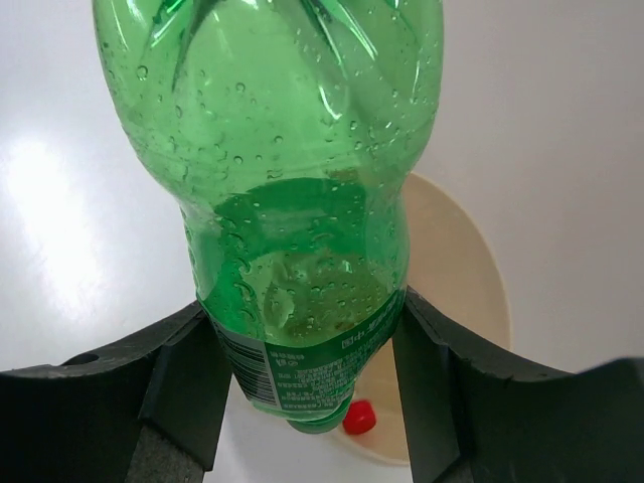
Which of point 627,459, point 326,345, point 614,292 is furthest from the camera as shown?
point 614,292

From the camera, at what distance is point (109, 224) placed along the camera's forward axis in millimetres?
450

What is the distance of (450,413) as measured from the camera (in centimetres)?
7.1

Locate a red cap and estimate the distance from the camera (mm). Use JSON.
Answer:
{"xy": [357, 416], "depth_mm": 338}

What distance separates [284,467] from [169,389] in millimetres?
420

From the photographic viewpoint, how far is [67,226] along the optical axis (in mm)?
429

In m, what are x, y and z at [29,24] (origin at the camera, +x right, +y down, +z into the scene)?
(-0.369, -0.262, 0.480)

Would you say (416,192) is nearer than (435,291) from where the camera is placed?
Yes

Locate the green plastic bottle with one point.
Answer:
(292,201)

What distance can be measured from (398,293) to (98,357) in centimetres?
7.6

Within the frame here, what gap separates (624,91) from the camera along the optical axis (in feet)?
1.303

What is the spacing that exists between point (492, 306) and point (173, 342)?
34.1 centimetres

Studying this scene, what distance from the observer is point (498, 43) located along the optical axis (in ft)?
1.560

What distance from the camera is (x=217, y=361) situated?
0.114m

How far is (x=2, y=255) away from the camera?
1.286 feet

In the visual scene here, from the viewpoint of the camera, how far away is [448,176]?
58.9 centimetres

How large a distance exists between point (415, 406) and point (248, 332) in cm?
4.7

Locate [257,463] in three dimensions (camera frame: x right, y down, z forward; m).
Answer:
(-0.082, 0.248, 0.433)

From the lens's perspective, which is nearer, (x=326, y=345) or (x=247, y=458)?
(x=326, y=345)
